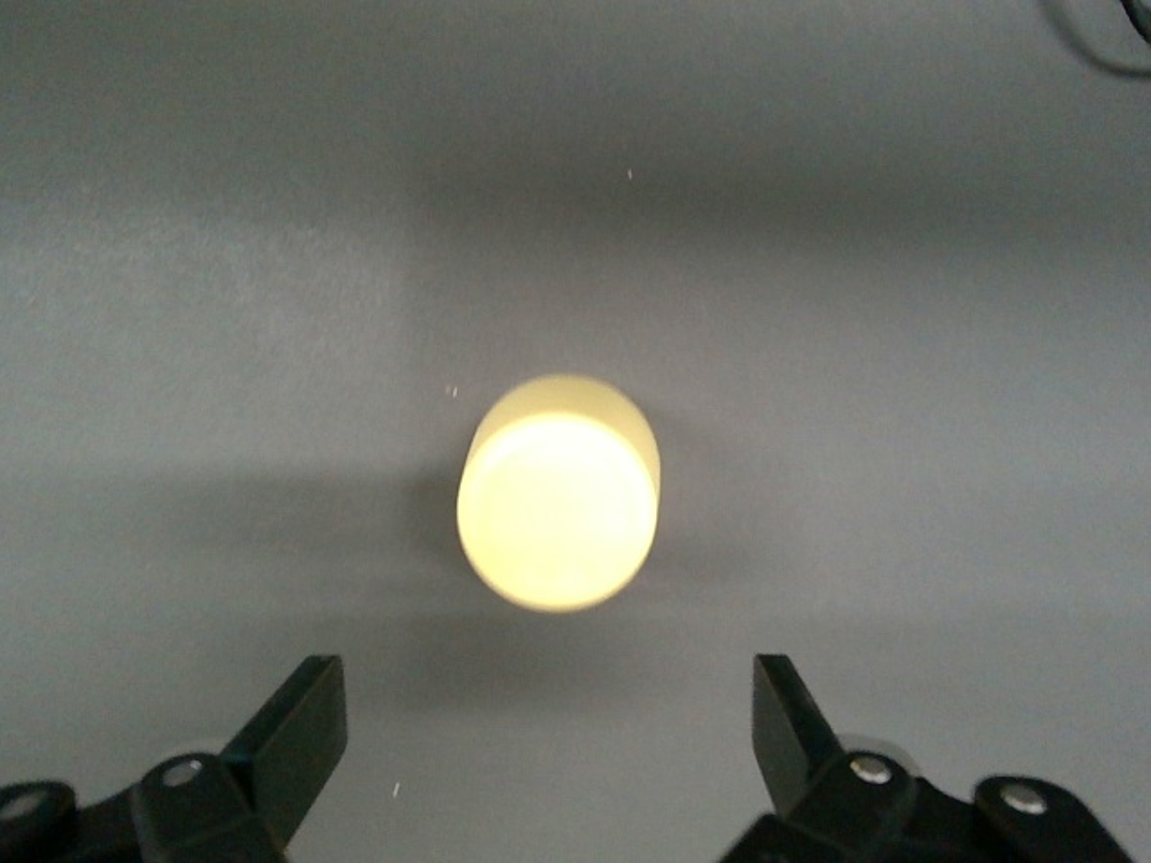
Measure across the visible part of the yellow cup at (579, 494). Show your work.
Actual size ≈ 5.6 cm
Opposite edges: (460, 485), (658, 501)
Apparent size = √((658 - 460)² + (501 - 485)²) = 199 px
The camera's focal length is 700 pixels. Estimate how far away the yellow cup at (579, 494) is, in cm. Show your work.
Depth = focal length × actual size / apparent size = 700 × 5.6 / 199 = 19.7 cm
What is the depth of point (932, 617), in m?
0.28
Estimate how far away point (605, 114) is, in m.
0.26
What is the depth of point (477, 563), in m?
0.19
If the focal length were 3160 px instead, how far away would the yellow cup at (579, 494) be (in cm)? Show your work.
Depth = focal length × actual size / apparent size = 3160 × 5.6 / 199 = 88.9 cm
